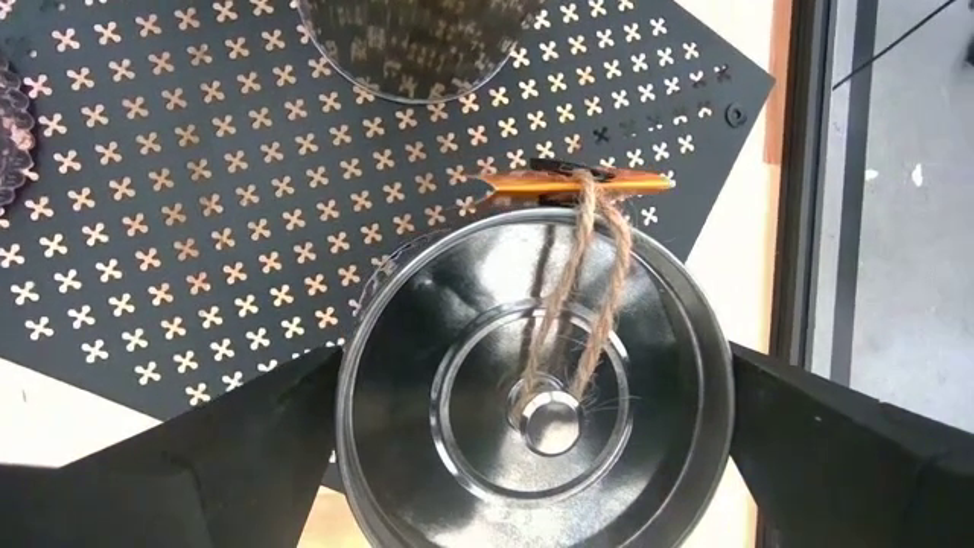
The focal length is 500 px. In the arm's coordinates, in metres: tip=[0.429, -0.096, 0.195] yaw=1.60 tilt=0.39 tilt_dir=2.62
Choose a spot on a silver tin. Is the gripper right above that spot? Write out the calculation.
Silver tin: at (533, 411)
Going straight down, the gripper lands at: (530, 361)
Error right in the image: about -0.005 m
Error up in the image: about -0.006 m
Image right, in the arm's axes = (cos(yaw), sin(yaw)) = (cos(1.60), sin(1.60)) = (-0.029, 1.000)
Image up, in the arm's axes = (-sin(yaw), cos(yaw)) = (-1.000, -0.029)
Move = error right * image right + error up * image up = -0.005 * (-0.029, 1.000) + (-0.006) * (-1.000, -0.029) = (0.006, -0.005) m
New position = tip + move = (0.429, -0.096) + (0.006, -0.005) = (0.435, -0.101) m
Length of the move = sqrt(0.006^2 + (-0.005)^2) = 0.008 m
Lined up (within 0.02 m)? 0.008 < 0.02, so yes
